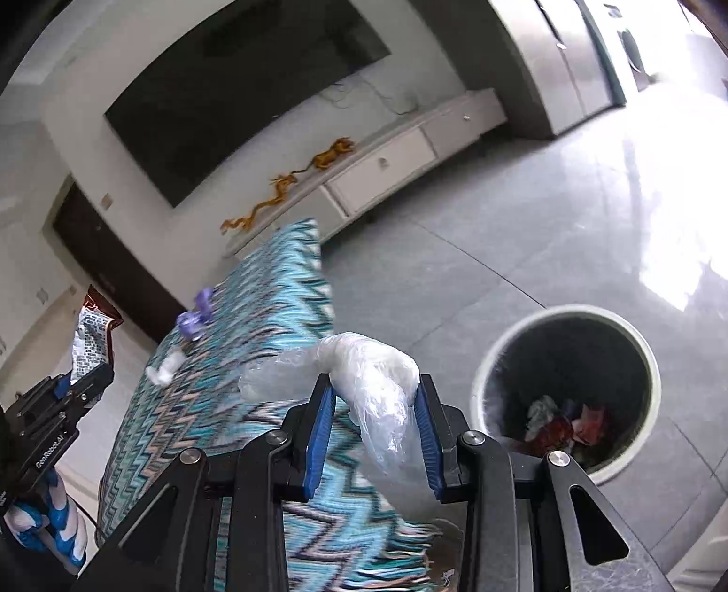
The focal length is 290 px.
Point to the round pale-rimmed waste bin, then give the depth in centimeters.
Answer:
[491, 365], 34.3 centimeters

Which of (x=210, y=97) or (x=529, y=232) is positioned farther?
(x=210, y=97)

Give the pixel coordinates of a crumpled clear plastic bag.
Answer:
(368,378)

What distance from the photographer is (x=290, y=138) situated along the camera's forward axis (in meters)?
1.430

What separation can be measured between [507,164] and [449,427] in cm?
154.9

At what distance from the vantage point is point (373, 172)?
1.379 metres

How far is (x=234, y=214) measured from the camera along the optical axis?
1.526m

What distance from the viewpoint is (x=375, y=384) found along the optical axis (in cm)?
10.0

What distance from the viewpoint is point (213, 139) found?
1.270 m

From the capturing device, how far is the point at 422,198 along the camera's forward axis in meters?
1.445

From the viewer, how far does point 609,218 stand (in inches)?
26.09

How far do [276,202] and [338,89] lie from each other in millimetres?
766

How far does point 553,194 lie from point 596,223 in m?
0.264

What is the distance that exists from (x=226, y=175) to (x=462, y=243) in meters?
1.308

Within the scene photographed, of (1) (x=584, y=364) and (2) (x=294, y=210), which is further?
(2) (x=294, y=210)

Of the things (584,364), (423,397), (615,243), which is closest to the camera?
(423,397)

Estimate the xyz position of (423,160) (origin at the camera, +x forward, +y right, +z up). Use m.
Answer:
(1.404, 0.309, 0.722)

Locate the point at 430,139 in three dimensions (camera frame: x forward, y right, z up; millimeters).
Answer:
(1352, 346, 836)

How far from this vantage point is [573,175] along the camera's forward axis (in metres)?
0.904
